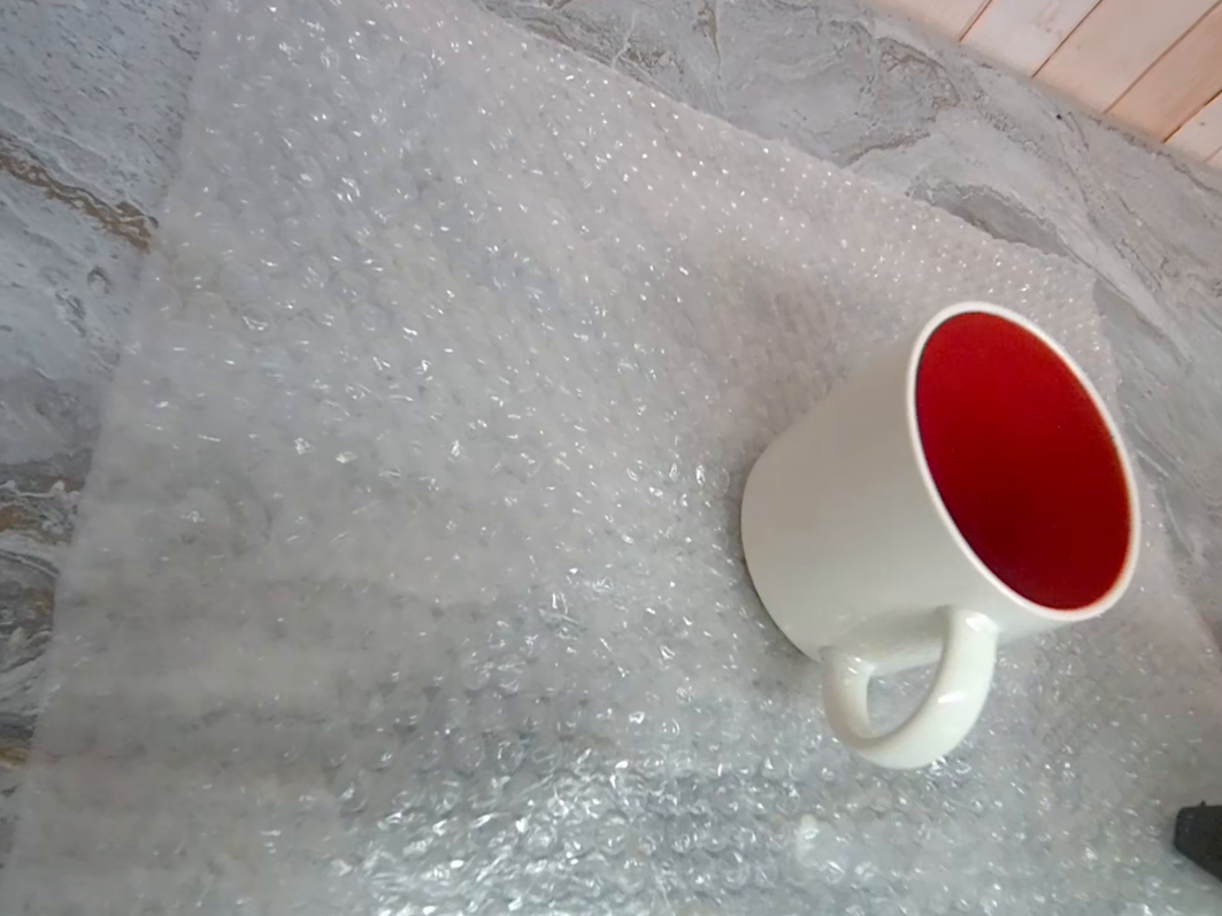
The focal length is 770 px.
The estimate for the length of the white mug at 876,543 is 116 mm.
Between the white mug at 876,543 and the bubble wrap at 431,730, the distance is 125 mm.
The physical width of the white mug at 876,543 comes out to 82 mm.
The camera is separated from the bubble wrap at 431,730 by 194 mm.
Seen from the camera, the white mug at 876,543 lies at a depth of 209 mm.
